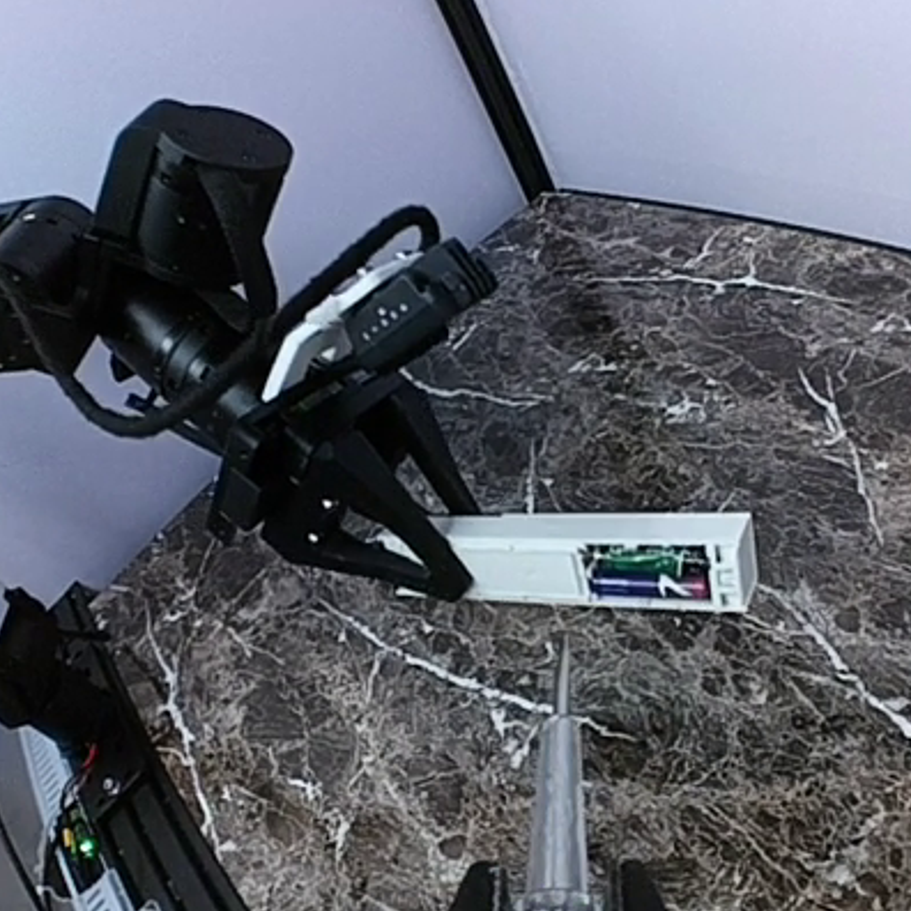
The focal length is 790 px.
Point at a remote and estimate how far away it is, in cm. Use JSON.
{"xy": [578, 562], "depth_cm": 28.5}
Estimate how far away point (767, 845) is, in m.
0.357
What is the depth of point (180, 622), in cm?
62.9
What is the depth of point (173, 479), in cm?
79.0
